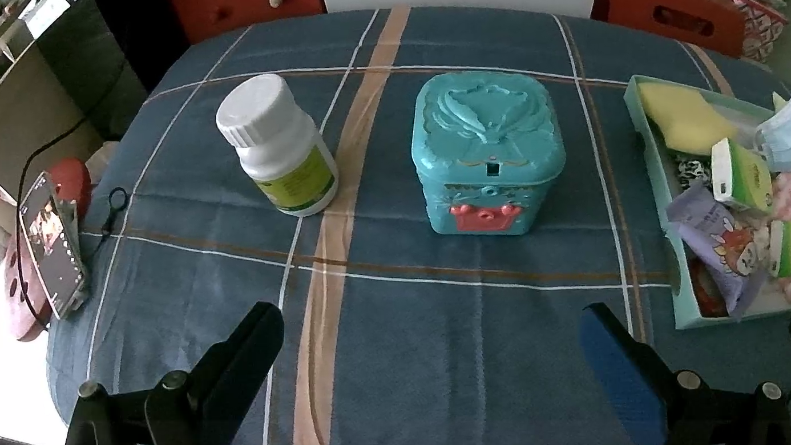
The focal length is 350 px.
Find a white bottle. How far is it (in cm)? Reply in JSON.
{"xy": [279, 145], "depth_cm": 19.6}
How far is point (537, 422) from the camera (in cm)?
16.8
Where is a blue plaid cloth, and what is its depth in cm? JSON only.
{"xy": [430, 356], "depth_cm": 19.5}
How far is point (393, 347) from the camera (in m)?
0.20
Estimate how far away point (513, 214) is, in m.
0.20
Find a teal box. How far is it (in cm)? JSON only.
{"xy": [484, 156], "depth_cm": 16.9}
